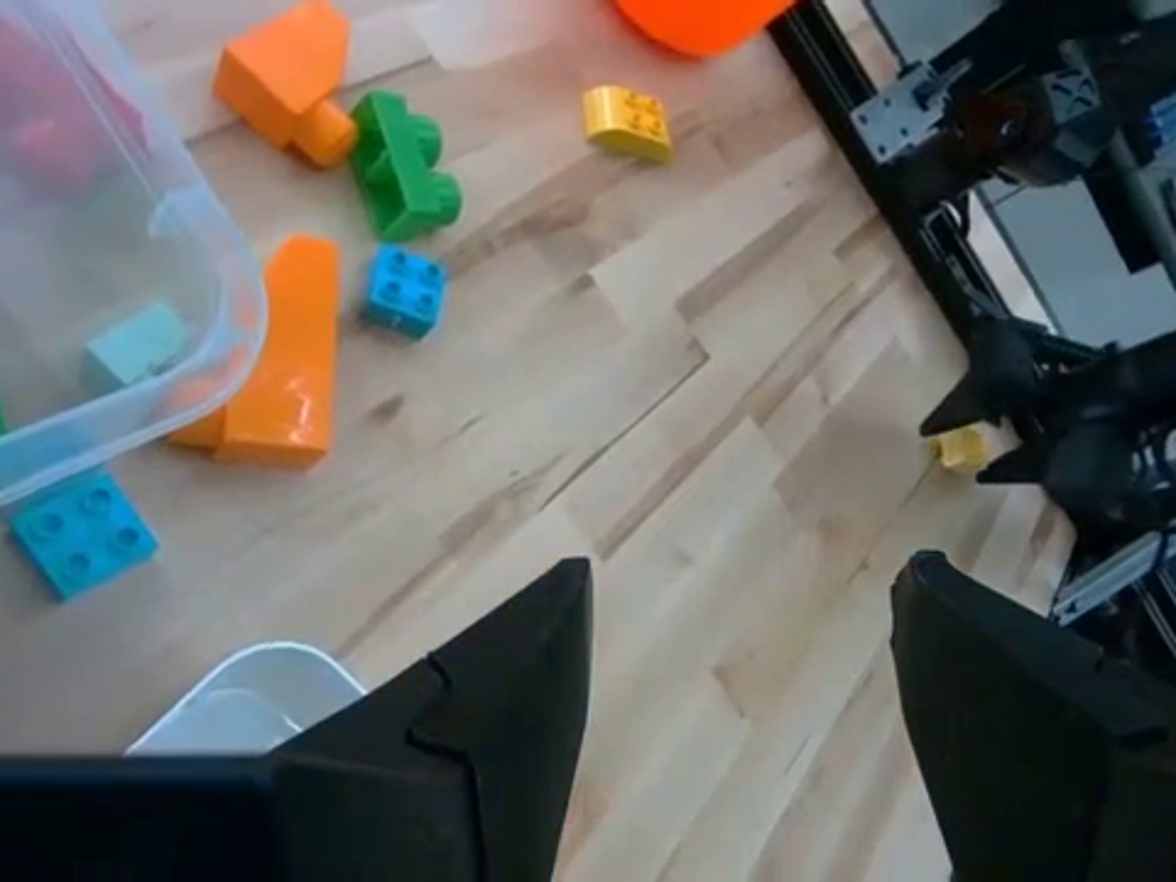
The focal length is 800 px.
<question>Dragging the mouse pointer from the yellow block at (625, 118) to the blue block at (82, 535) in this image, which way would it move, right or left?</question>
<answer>left</answer>
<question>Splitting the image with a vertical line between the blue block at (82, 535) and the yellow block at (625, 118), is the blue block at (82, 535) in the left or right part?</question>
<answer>left</answer>
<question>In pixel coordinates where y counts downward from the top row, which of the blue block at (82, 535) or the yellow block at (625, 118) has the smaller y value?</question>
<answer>the yellow block</answer>
